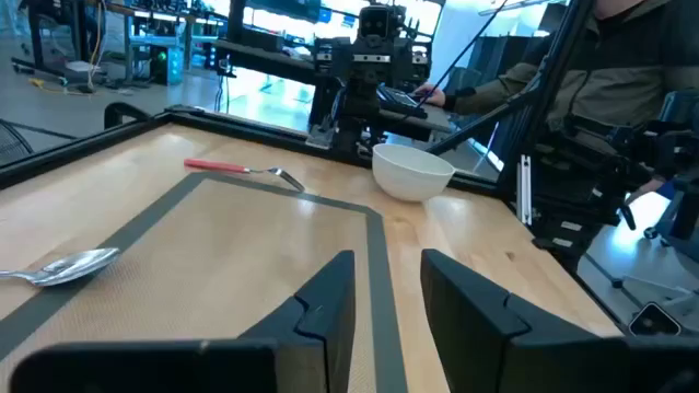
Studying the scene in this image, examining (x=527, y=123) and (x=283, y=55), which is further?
(x=283, y=55)

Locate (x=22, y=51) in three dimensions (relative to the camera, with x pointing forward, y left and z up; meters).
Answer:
(4.102, 3.765, 1.663)

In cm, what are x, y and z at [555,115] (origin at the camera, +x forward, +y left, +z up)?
(78.3, -46.0, 18.1)

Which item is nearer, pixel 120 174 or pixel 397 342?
pixel 397 342

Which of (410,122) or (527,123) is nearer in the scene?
(527,123)

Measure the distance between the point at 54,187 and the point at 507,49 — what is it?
15.148 feet

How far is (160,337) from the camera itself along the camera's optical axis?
26.5cm

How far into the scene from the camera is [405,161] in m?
0.682

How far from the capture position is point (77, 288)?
28.9 centimetres

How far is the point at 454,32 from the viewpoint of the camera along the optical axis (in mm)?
4583

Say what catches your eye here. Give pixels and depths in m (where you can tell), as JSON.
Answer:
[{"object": "mat", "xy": [388, 293], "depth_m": 0.378}, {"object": "person", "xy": [613, 65]}]

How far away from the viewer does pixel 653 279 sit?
2233mm

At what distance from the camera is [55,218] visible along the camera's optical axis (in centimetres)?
36.4

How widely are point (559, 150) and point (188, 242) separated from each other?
2.453ft

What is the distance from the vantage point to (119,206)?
410mm

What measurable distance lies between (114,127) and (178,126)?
0.138m

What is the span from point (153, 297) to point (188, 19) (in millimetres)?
5421

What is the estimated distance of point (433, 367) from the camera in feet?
0.981
